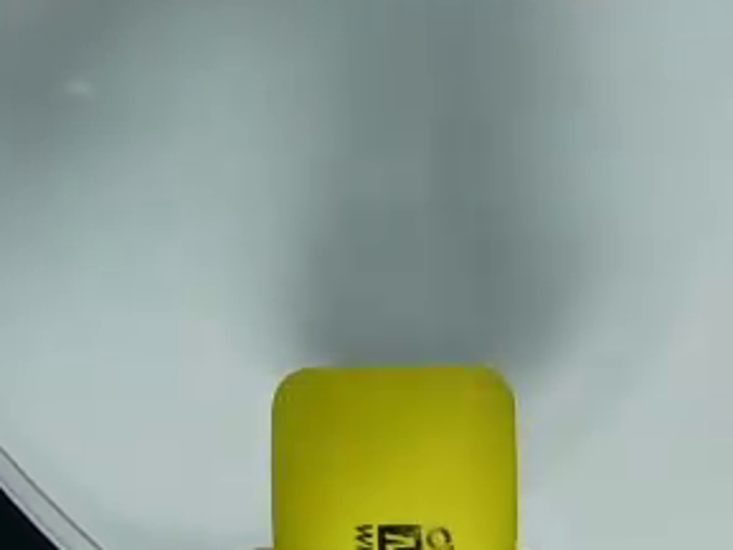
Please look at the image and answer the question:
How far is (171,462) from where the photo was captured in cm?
19.3

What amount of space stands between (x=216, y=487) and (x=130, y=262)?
96 millimetres

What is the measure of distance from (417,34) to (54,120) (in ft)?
0.55

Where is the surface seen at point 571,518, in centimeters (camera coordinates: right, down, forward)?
(8.0, 9.4, 18.3)

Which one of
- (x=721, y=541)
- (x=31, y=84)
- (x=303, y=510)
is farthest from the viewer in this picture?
(x=31, y=84)

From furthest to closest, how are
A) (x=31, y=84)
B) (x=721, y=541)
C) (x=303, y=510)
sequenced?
1. (x=31, y=84)
2. (x=721, y=541)
3. (x=303, y=510)

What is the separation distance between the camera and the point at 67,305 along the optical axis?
0.20 meters

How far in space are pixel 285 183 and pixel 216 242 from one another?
0.03 m

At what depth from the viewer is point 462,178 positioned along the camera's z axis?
0.649ft

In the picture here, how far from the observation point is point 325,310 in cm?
19.5

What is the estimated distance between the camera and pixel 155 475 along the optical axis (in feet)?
0.63

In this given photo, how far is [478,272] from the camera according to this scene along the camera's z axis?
0.19 metres

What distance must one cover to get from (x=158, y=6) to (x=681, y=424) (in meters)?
0.29

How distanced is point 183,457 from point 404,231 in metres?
0.12

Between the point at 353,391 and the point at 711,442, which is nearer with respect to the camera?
the point at 353,391

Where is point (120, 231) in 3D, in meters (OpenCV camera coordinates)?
(-0.101, -0.019, 0.203)

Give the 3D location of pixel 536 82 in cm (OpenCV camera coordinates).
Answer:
(6.8, -8.0, 20.1)

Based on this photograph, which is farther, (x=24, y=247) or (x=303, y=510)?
(x=24, y=247)

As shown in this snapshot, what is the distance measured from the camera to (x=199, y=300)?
198mm

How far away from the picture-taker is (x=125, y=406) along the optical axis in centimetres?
19.6

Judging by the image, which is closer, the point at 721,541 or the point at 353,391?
the point at 353,391

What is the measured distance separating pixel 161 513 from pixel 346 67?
0.20 m

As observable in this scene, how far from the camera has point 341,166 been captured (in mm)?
201
